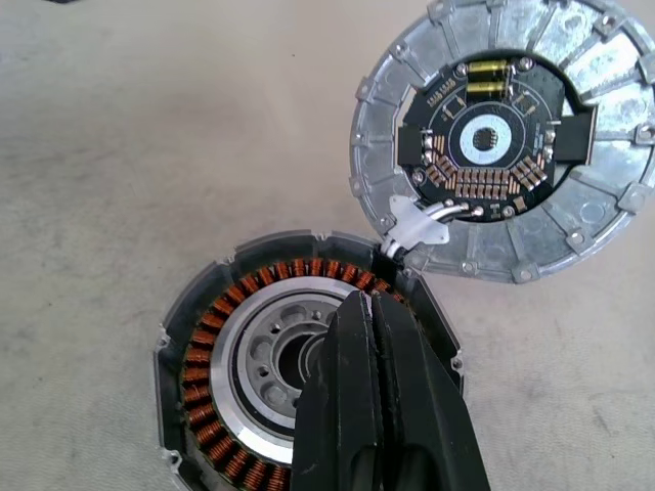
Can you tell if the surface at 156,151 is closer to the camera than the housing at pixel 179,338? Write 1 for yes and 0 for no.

0

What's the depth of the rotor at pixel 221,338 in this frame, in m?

about 0.10 m

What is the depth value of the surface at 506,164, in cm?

about 11 cm

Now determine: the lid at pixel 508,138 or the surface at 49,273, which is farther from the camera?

the surface at 49,273

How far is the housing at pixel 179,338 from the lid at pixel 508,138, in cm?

about 11 cm

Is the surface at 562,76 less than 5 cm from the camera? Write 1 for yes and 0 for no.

0

